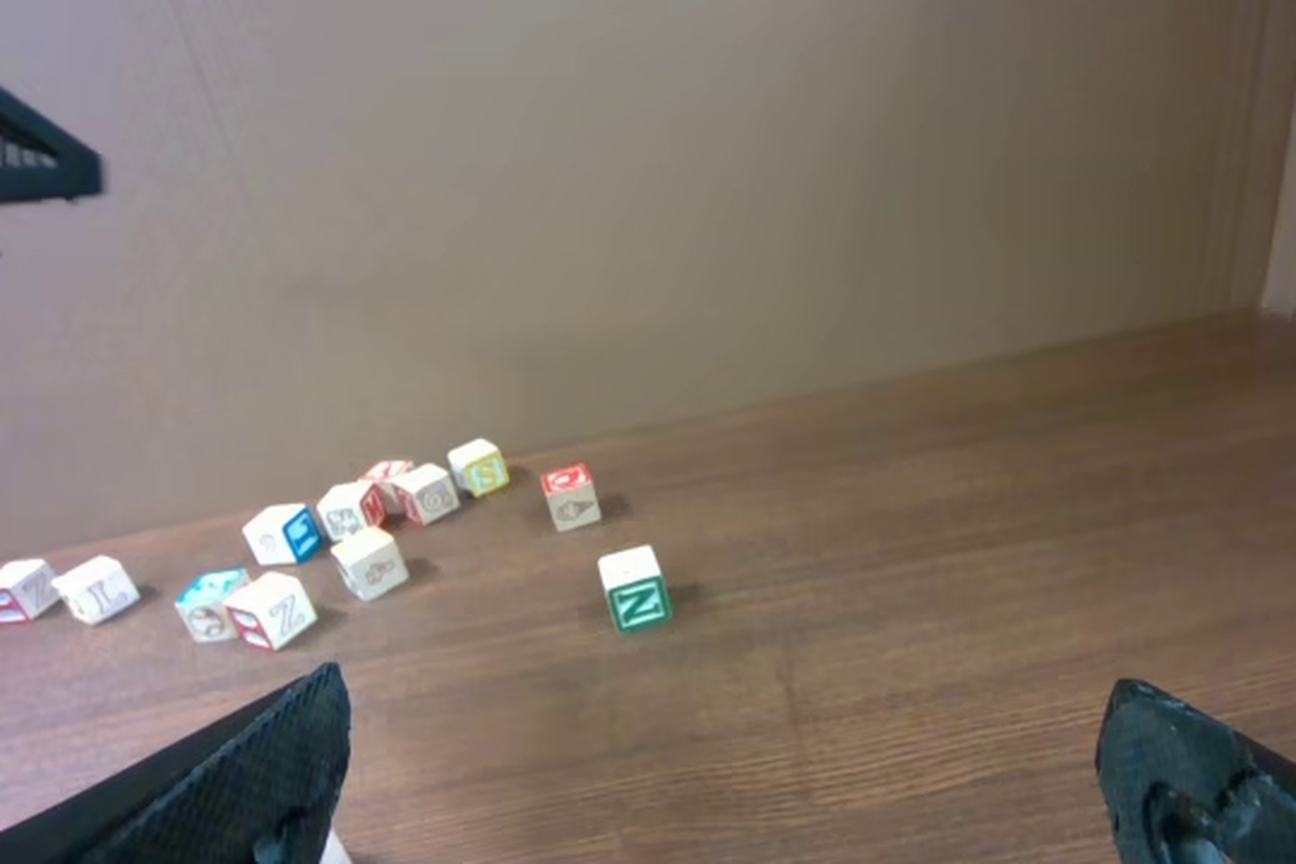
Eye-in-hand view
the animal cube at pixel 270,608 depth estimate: 43.4 centimetres
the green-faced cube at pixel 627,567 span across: 3.0 centimetres
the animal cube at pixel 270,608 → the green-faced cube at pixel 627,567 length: 20.8 centimetres
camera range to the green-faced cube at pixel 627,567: 40.8 centimetres
